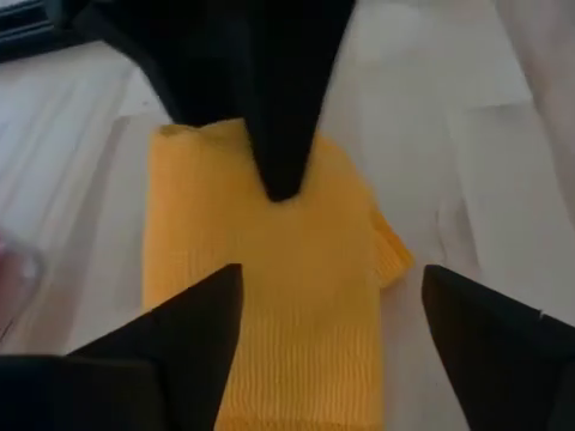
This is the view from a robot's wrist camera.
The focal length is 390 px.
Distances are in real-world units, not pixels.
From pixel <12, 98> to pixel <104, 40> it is 276 millimeters.
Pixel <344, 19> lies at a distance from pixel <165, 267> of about 90 millimeters.
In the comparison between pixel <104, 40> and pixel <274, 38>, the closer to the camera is pixel <274, 38>.
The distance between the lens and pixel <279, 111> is 113 millimeters.
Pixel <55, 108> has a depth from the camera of 324 millimeters.
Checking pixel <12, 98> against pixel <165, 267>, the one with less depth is pixel <165, 267>.
